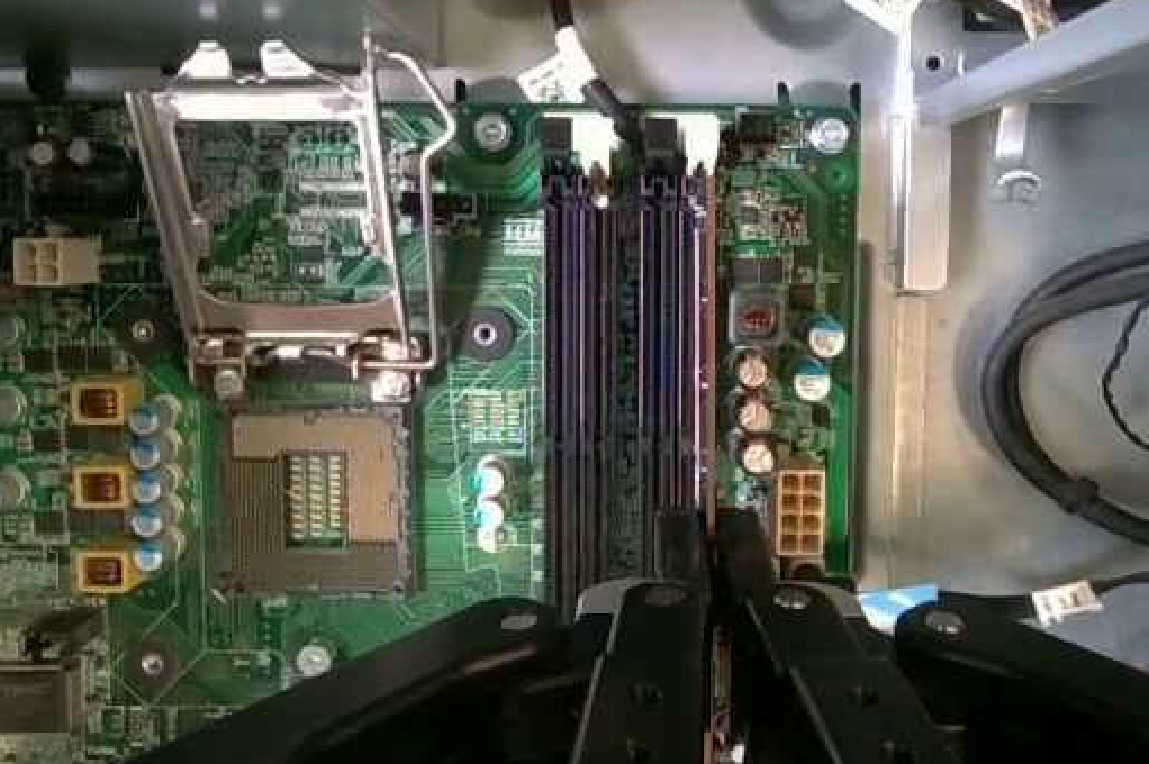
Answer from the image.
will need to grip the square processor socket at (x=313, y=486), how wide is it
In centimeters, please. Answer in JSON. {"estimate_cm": 4.1}
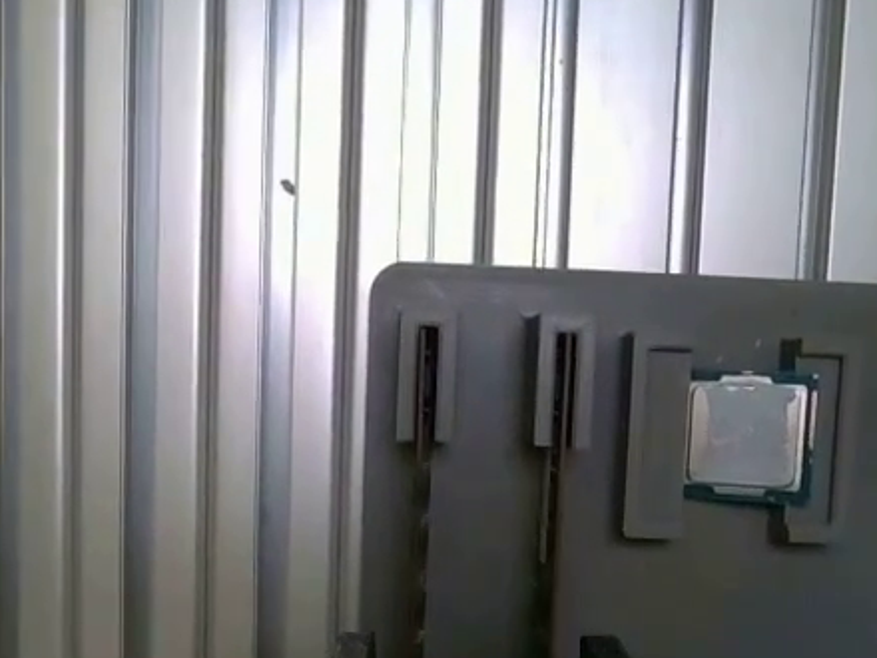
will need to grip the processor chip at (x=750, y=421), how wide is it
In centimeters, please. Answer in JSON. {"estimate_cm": 3.3}
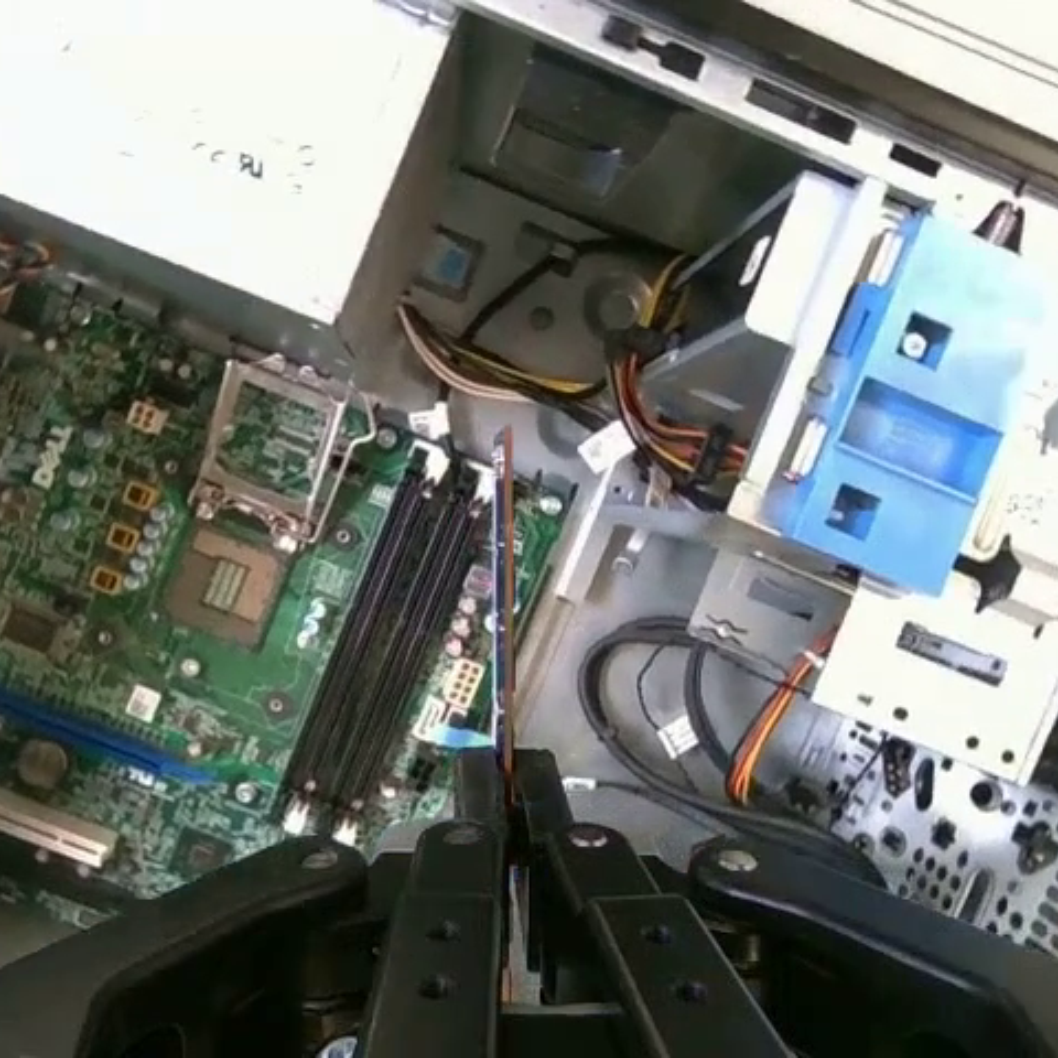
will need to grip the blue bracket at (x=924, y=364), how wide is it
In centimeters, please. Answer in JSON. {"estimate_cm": 4.4}
